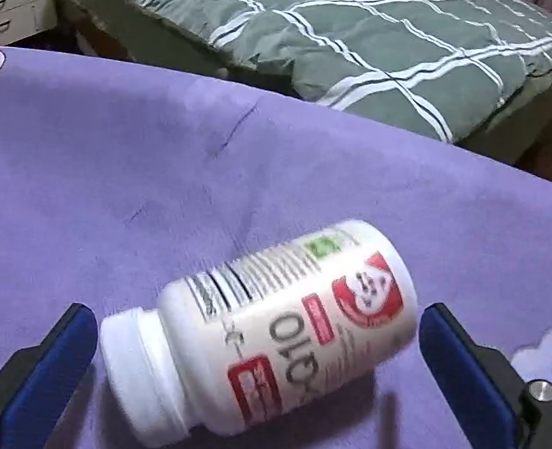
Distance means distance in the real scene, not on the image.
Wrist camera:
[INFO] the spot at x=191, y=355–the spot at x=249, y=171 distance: 9.7 cm
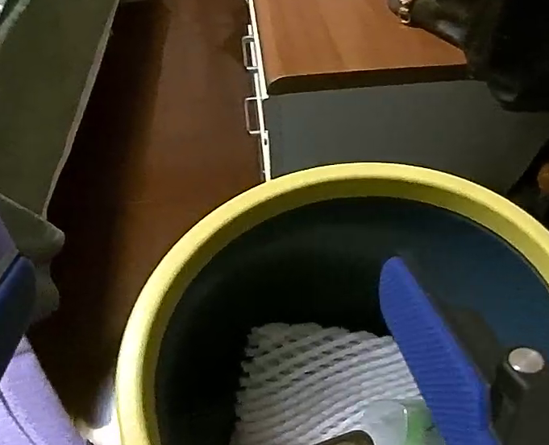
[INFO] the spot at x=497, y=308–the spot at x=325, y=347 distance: 10.9 cm
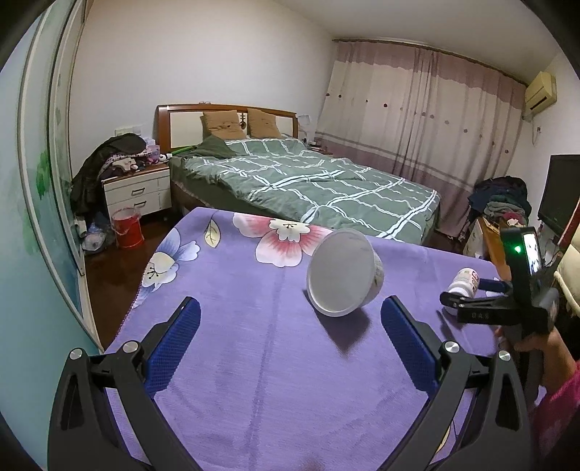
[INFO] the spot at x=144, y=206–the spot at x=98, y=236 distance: 46.6 cm
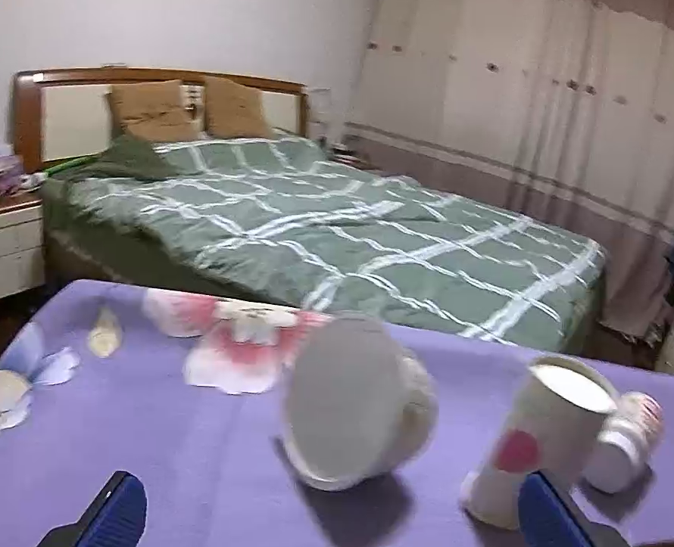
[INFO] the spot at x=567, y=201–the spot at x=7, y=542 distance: 310.0 cm
